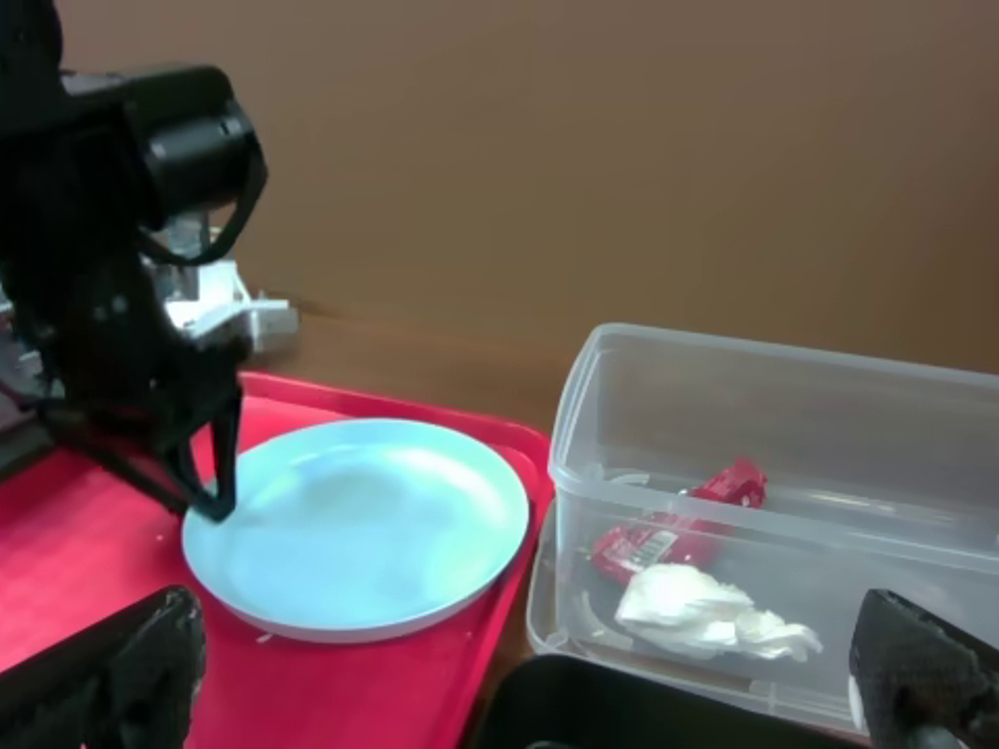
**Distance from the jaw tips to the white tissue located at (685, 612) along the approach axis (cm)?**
Roughly 15.3 centimeters ahead of the tips.

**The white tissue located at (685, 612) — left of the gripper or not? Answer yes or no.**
No.

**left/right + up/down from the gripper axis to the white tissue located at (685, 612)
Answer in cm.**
Move 6.8 centimeters right and 14.7 centimeters down.

